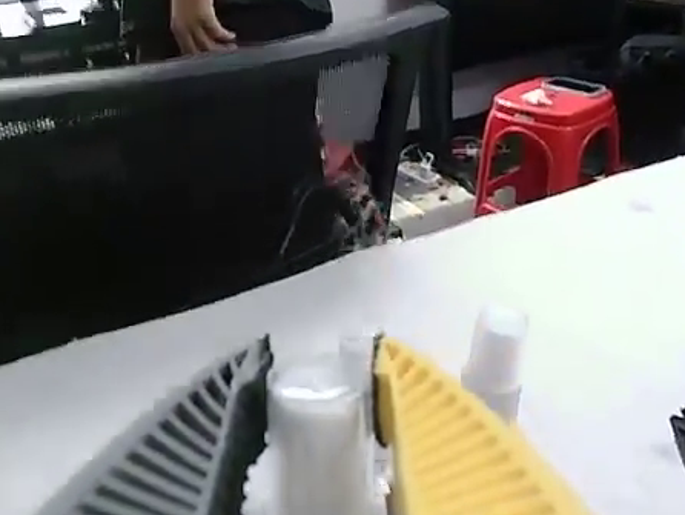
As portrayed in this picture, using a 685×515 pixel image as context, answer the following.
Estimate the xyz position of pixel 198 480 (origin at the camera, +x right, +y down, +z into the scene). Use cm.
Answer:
(-1.8, 2.8, 8.9)

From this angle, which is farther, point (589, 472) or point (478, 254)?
point (478, 254)

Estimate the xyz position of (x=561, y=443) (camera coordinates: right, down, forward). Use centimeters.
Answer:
(11.8, 10.0, 38.1)

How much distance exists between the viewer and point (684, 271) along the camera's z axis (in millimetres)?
488

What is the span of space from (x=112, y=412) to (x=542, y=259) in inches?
12.66

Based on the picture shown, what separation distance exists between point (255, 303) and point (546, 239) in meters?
0.231

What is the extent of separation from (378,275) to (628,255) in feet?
0.606

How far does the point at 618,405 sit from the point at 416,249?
20.7 cm

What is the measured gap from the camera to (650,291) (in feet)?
1.556

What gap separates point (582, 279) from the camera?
496 mm

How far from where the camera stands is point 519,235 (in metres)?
0.554

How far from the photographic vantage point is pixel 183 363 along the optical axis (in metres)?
0.476

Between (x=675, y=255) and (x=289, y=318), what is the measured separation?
28.2 cm

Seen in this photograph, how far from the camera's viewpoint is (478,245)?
0.552 m

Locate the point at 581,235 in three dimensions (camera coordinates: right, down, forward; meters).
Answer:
(0.186, -0.017, 0.541)

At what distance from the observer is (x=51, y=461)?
1.375ft

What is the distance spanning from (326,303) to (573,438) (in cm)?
20.0

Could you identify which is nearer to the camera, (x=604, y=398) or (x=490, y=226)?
(x=604, y=398)

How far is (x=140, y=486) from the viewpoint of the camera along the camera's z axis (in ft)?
0.286

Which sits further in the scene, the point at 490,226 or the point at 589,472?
the point at 490,226

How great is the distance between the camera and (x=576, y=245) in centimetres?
53.3
